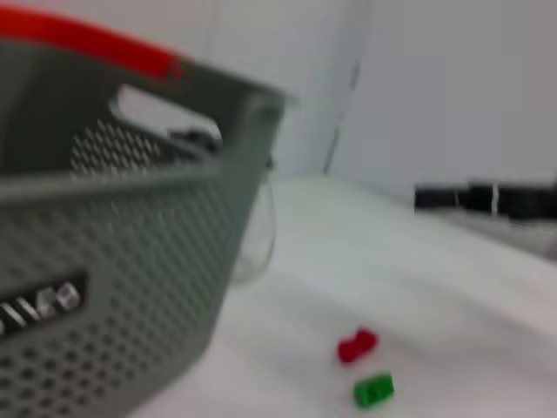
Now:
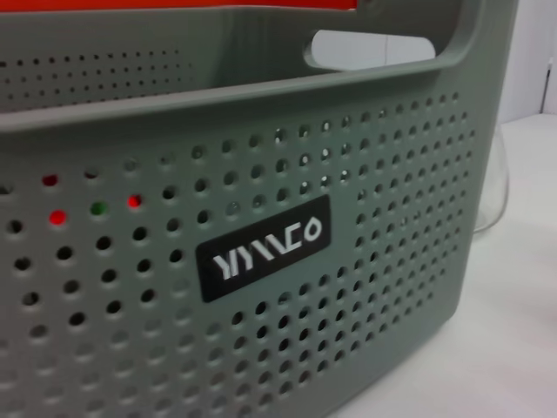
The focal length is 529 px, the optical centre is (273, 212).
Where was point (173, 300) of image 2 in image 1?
out of view
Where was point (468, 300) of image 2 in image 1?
[219, 344]
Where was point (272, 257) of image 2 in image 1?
[24, 321]
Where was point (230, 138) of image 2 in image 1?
out of view
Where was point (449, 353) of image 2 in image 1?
[190, 392]
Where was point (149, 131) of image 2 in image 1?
out of view
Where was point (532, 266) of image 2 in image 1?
[278, 316]
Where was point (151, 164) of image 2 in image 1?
out of view
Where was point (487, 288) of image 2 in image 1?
[238, 333]
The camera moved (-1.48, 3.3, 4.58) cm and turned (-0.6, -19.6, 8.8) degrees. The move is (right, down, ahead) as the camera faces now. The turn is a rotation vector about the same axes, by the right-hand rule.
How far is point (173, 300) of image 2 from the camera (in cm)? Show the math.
Same point in image 1: out of view, so can't triangulate
Depth by eye ~ 16.4 cm
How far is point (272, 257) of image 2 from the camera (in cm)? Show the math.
Same point in image 1: (24, 321)
Lens distortion: small
Corrected for the turn = (24, 321) rotated by (0.6, 19.6, -8.8) degrees = (238, 326)
Shift in y = 326 - 257 = 69 px
Pixels from centre = 326 - 212 = 114 px
Depth = (focal length * move down - pixels from centre * move ahead) / shift = (529 * 3.3 - 114 * 4.58) / 69 = (1745.7 - 522.12) / 69 = 1223.58 / 69 = 17.7 cm
